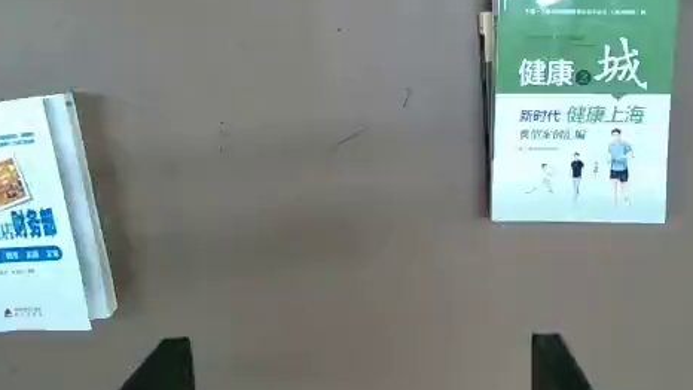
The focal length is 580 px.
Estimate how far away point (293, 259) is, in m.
0.616
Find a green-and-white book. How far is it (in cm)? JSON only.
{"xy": [580, 96], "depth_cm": 55.3}
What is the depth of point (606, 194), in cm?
56.3
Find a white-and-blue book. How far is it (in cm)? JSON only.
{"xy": [20, 215], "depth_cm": 57.2}
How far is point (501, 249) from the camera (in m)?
0.614
